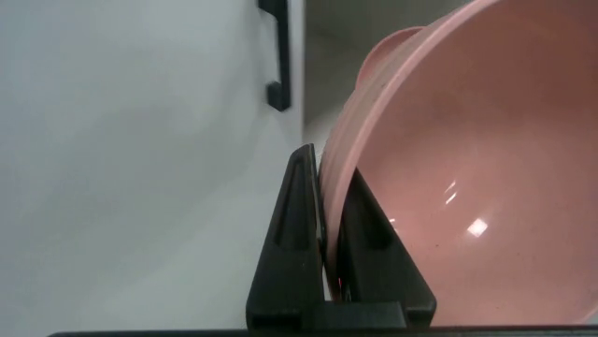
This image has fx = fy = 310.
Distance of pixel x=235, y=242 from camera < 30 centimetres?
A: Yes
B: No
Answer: B
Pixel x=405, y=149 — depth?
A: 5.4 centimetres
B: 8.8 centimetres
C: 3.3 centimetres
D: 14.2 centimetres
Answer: D
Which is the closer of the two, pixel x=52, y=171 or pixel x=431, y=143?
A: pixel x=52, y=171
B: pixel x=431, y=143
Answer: B
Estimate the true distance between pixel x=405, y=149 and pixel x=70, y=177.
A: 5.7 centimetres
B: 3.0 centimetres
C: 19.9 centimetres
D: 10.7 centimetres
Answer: C
